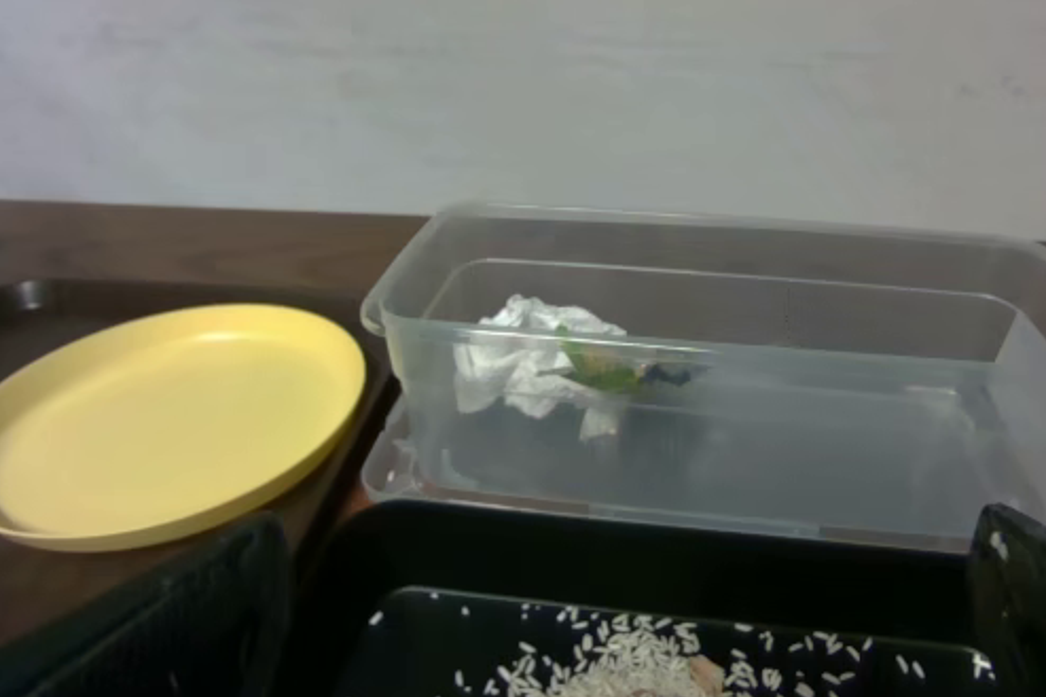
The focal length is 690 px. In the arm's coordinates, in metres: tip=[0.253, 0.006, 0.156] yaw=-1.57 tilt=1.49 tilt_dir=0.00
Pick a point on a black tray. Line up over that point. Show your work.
Black tray: pixel (17, 585)
Where the gripper would land: below the picture
Error right in the picture ≈ -0.239 m
Error up in the picture ≈ 0.117 m
Picture right, in the arm's axes = (cos(yaw), sin(yaw)) = (cos(-1.57), sin(-1.57)) = (0.001, -1.000)
Picture up, in the arm's axes = (-sin(yaw), cos(yaw)) = (1.000, 0.001)
Move = error right * picture right + error up * picture up = -0.239 * (0.001, -1.000) + 0.117 * (1.000, 0.001) = (0.117, 0.239) m
Target = tip + move = (0.253, 0.006) + (0.117, 0.239) = (0.370, 0.245) m
Length of the move = sqrt(0.117^2 + 0.239^2) = 0.266 m
Lined up already (within 0.02 m)? 0.266 >= 0.02, so no
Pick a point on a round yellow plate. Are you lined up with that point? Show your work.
Round yellow plate: pixel (178, 416)
Where the gripper would land: below the picture
Error right in the picture ≈ -0.234 m
Error up in the picture ≈ 0.224 m
Picture right, in the arm's axes = (cos(yaw), sin(yaw)) = (cos(-1.57), sin(-1.57)) = (0.001, -1.000)
Picture up, in the arm's axes = (-sin(yaw), cos(yaw)) = (1.000, 0.001)
Move = error right * picture right + error up * picture up = -0.234 * (0.001, -1.000) + 0.224 * (1.000, 0.001) = (0.224, 0.234) m
Target = tip + move = (0.253, 0.006) + (0.224, 0.234) = (0.477, 0.240) m
Length of the move = sqrt(0.224^2 + 0.234^2) = 0.324 m
Lined up (within 0.02 m)? 0.324 >= 0.02, so no
